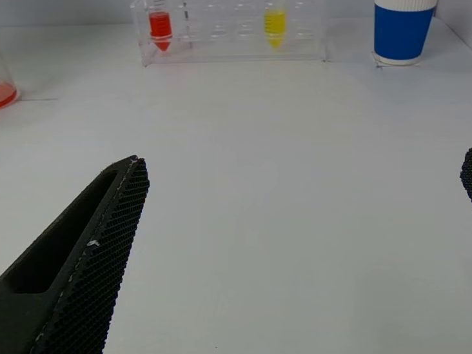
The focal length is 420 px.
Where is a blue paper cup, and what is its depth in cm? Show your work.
Location: (391, 47)
Edges: (374, 19), (431, 19)
Span in pixels = 431 − 374 = 57 px
Physical span ≈ 6.3 cm
Depth = focal length × physical span ÷ span in pixels = 420 × 6.3 ÷ 57 = 46.4 cm
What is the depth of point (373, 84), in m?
0.484
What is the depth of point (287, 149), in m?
0.386
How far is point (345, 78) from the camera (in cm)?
49.8
